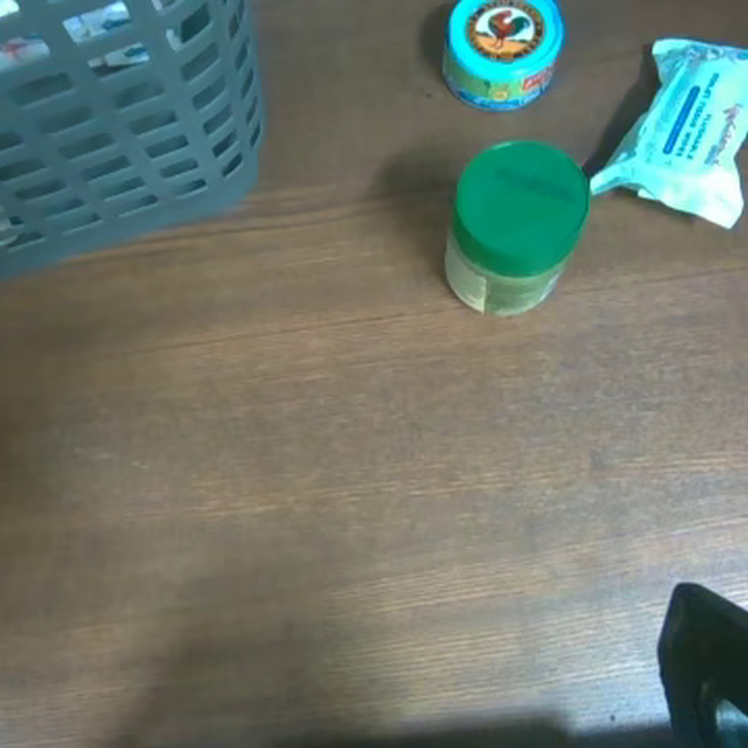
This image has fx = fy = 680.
### If the image were wrongly displayed as its mirror image, which way would one look from the green-lidded jar to find the white-green packet seen at (724, 82), left or right?
left

### A cursor meant for the white-green packet seen at (724, 82) was placed on the green-lidded jar by mistake. Which direction, as seen in this photo, corrects it: right or left?
right

### If the image is split into two equal columns numbered 0 and 1 from the left, which holds the small round tin seen at (505, 32), column 1 or column 0?
column 1

